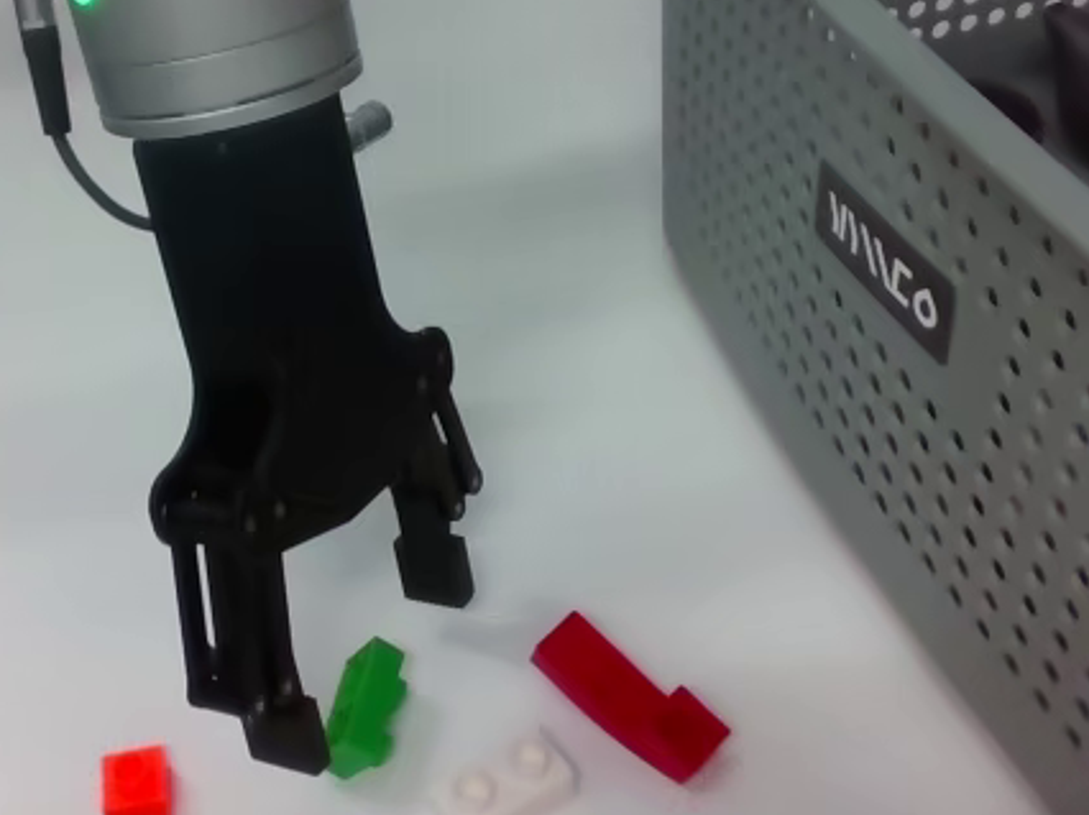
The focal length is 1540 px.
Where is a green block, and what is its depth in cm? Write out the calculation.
Pixel: (371, 693)
Edge pixels: (350, 778), (383, 641)
Apparent size = √((383 - 350)² + (778 - 641)²) = 141 px
True size ≈ 3.4 cm
Depth = focal length × true size / apparent size = 1540 × 3.4 / 141 = 37.1 cm
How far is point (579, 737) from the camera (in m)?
0.384
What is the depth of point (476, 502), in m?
0.444
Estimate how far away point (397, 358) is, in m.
0.335
